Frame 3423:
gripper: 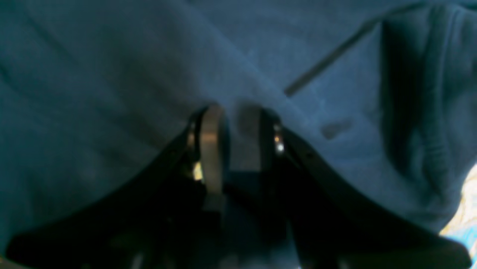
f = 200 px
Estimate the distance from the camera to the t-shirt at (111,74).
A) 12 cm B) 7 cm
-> A
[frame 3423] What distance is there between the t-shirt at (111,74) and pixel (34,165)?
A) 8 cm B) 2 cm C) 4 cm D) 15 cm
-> A
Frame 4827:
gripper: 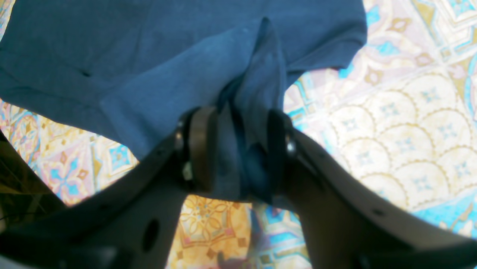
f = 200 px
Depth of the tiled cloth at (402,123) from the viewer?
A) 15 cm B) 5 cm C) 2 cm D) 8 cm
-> A
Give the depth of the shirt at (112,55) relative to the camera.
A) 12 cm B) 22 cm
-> B
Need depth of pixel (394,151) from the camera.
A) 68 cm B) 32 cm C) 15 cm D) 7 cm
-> C
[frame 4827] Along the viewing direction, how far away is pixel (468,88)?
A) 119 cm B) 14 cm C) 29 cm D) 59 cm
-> B
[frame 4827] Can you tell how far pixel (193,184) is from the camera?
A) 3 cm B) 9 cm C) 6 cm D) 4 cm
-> B
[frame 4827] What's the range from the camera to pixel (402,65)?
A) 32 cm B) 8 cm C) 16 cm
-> C
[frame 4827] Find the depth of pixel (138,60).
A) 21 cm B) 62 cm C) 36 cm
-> A
